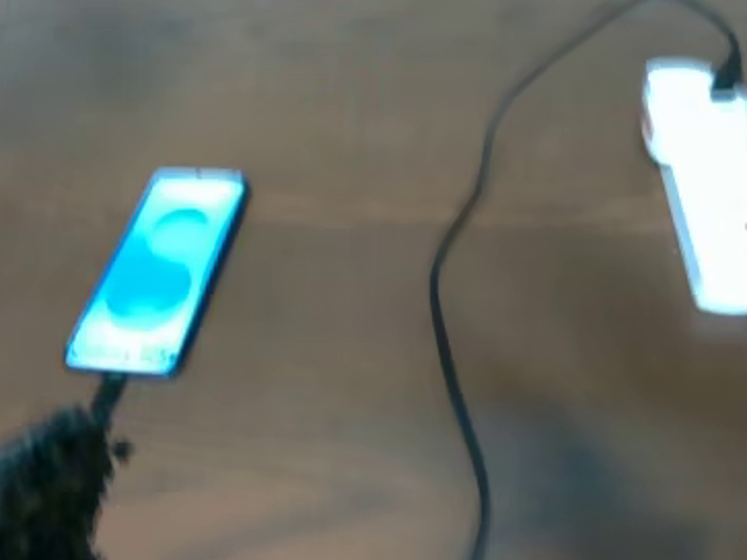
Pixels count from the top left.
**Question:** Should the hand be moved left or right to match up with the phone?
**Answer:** With respect to the fingers, the phone is located on the left.

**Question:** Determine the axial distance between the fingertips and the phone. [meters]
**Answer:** Counting only the direction the gripper points, the phone is ahead of the jaw tips by 0.278 m.

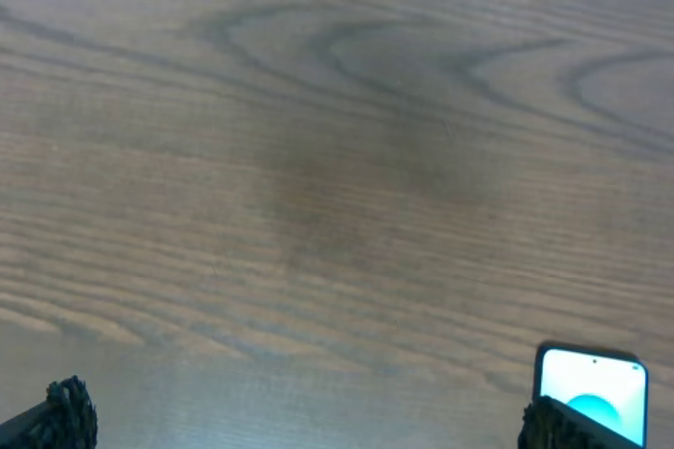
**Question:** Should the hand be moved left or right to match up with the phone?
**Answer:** With respect to the fingers, the phone is located on the right.

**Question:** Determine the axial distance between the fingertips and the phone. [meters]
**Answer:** Counting only the direction the gripper points, the phone is ahead of the jaw tips by 0.183 m.

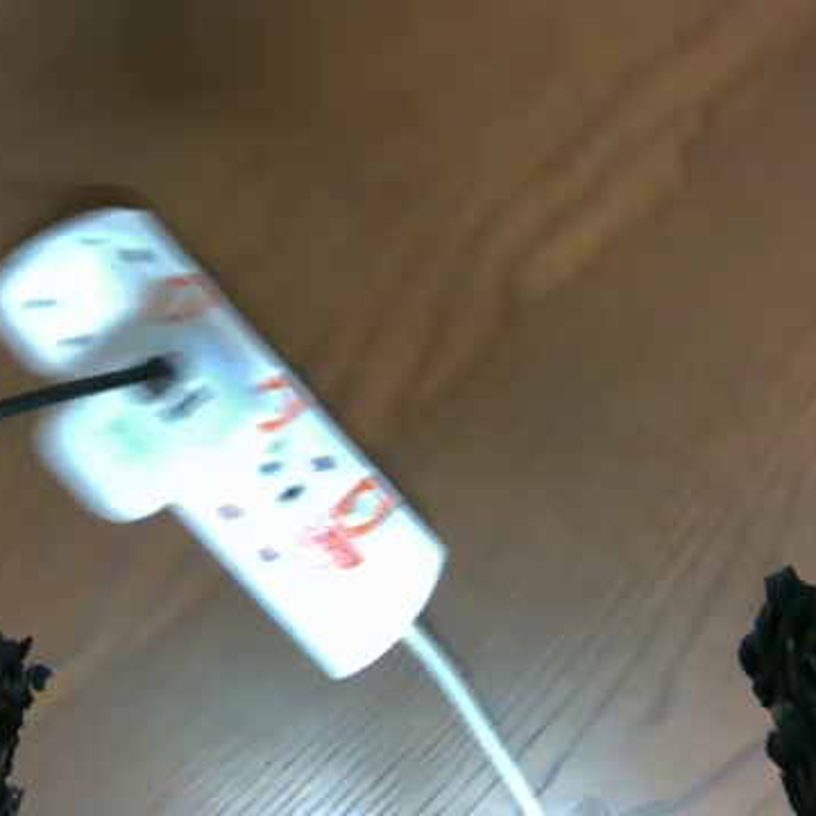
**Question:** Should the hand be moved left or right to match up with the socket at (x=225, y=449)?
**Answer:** With respect to the fingers, the socket at (x=225, y=449) is located on the left.

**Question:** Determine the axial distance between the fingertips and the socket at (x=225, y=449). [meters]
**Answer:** Counting only the direction the gripper points, the socket at (x=225, y=449) is ahead of the jaw tips by 0.175 m.

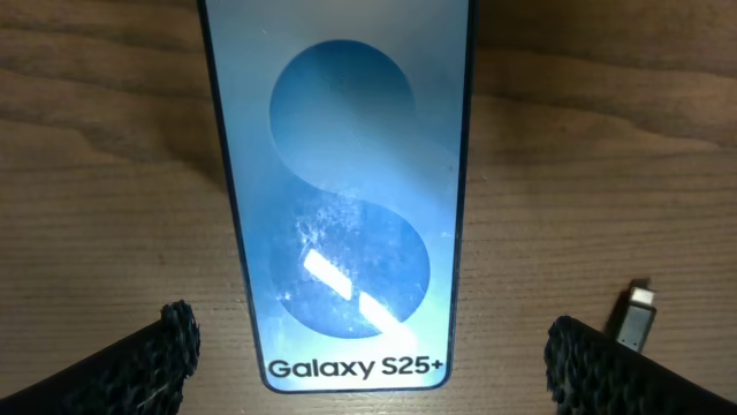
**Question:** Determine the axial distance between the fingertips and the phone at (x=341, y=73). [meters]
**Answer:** Counting only the direction the gripper points, the phone is ahead of the jaw tips by 0.039 m.

